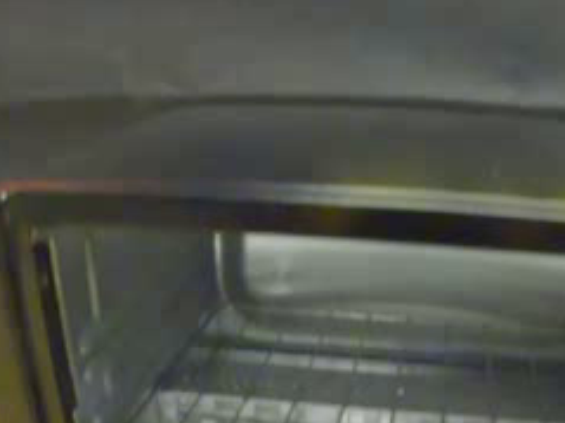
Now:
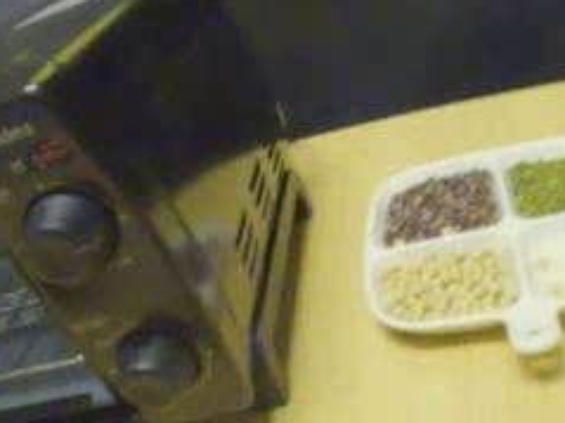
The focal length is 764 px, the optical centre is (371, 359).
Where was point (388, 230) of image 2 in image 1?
out of view
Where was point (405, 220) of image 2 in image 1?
out of view
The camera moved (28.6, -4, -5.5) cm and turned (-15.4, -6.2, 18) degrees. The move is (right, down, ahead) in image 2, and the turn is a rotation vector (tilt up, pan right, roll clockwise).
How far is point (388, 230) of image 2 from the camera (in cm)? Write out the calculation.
In image 1: out of view, so can't triangulate
Estimated depth ≈ 43.7 cm
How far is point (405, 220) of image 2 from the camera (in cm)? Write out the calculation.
In image 1: out of view, so can't triangulate
Estimated depth ≈ 43.6 cm
